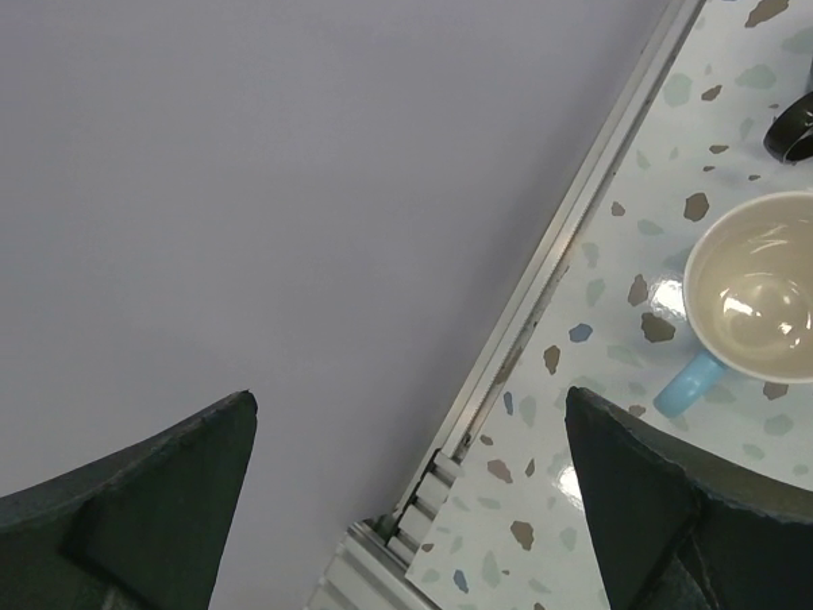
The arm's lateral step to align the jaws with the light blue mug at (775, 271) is 20.8cm right.
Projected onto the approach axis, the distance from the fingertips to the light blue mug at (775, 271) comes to 14.1cm.
